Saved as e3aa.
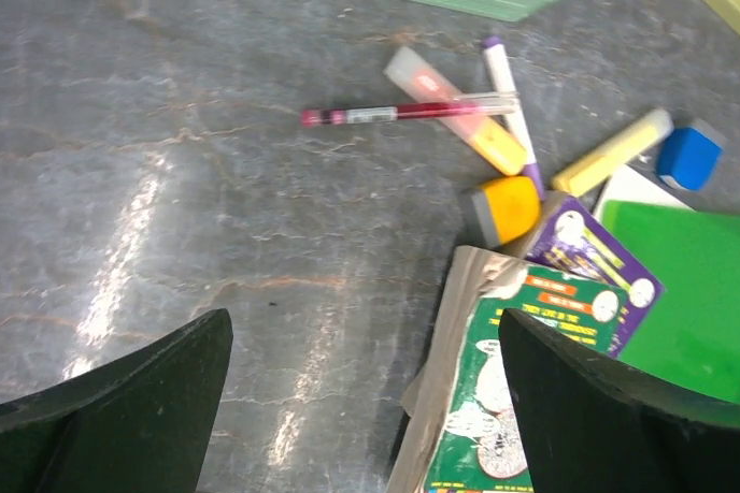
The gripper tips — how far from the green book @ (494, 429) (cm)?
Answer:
21.2 cm in a straight line.
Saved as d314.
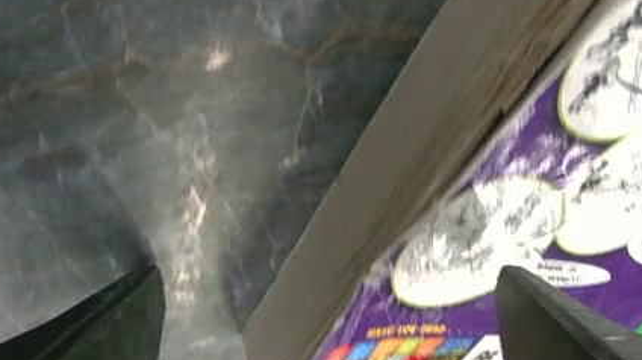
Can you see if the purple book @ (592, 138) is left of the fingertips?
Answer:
nope
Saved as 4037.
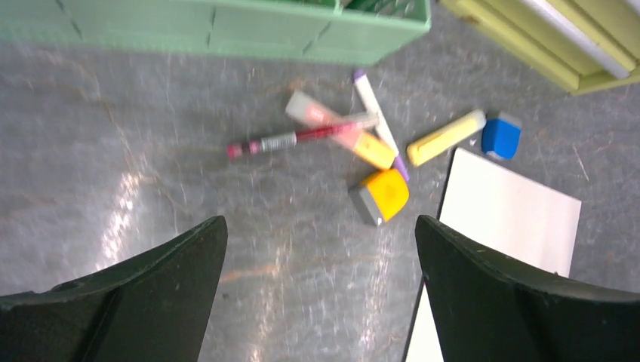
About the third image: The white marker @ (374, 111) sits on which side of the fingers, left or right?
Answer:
Right, I think.
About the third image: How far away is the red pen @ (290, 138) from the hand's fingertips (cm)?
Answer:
It's 14.7 cm.
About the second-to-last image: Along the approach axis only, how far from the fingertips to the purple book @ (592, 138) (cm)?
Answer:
Close to 1.3 cm.
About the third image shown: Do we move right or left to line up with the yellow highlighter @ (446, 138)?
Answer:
The answer is right.
